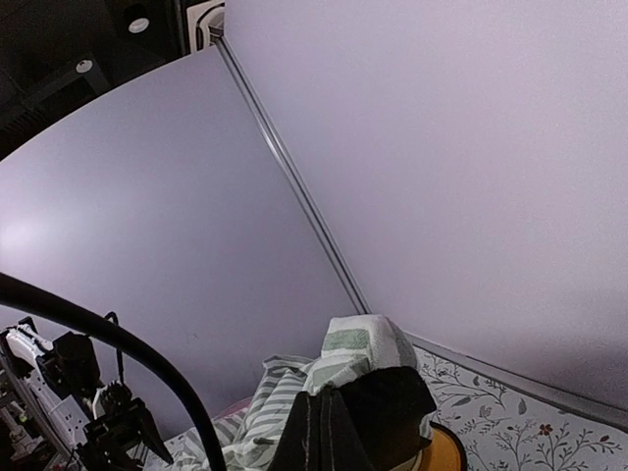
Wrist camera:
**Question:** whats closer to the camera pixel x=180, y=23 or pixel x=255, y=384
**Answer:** pixel x=255, y=384

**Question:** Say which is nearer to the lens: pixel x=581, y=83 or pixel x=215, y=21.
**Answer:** pixel x=581, y=83

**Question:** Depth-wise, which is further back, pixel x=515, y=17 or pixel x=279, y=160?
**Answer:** pixel x=279, y=160

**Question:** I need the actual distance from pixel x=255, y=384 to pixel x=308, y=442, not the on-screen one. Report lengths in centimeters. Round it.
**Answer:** 89

